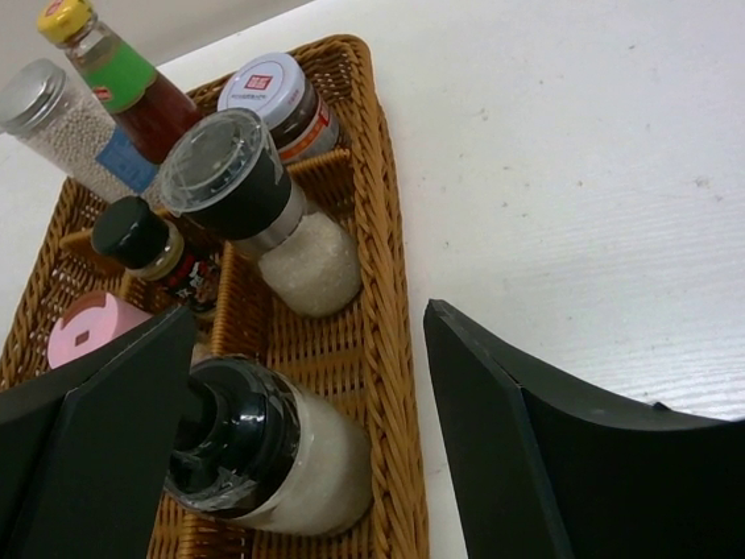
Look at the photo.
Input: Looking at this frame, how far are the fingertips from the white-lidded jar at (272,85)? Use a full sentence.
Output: The distance from the fingertips to the white-lidded jar at (272,85) is 21.3 centimetres.
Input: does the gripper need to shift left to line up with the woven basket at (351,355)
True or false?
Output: false
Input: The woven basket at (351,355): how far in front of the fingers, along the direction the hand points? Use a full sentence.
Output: Projected onto the approach axis, the distance from the fingertips to the woven basket at (351,355) comes to 7.0 centimetres.
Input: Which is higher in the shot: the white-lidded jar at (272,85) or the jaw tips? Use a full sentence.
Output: The white-lidded jar at (272,85) is higher in the shot.
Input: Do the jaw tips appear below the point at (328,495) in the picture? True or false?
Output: False.
